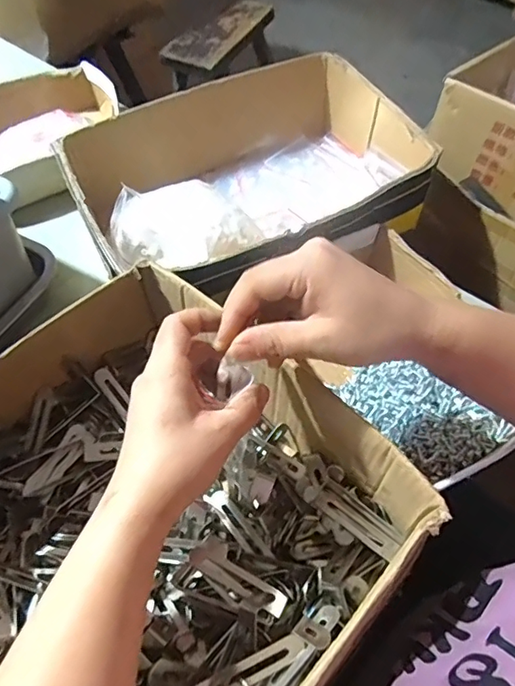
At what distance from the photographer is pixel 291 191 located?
607mm

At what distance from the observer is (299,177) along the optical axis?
62.1cm

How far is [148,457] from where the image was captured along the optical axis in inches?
10.89

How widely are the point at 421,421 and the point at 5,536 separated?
1.137 ft

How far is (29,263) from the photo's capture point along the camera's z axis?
0.514 meters

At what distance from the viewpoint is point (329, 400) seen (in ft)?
1.151

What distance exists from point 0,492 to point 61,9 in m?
1.161

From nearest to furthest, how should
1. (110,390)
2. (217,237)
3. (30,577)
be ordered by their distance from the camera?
(30,577) → (110,390) → (217,237)

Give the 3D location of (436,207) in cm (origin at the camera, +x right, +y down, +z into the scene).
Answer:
(22.5, -17.1, 64.2)

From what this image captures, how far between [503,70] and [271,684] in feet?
2.447

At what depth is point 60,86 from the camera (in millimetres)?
678

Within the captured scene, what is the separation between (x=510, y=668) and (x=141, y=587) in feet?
0.665

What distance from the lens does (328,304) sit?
28.2 centimetres

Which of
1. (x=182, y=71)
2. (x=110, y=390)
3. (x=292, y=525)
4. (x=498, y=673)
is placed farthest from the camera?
(x=182, y=71)

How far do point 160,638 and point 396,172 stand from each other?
0.503 meters

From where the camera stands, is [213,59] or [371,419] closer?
[371,419]

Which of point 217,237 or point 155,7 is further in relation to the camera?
point 155,7

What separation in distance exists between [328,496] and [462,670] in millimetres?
139

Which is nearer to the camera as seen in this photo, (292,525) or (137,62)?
(292,525)

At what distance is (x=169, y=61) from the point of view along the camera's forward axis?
51.26 inches

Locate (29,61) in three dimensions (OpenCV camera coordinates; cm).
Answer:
(-35.8, -44.3, 79.8)

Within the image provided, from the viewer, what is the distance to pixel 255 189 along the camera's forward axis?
2.028 ft

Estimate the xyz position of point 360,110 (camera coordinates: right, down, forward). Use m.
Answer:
(0.118, -0.267, 0.583)
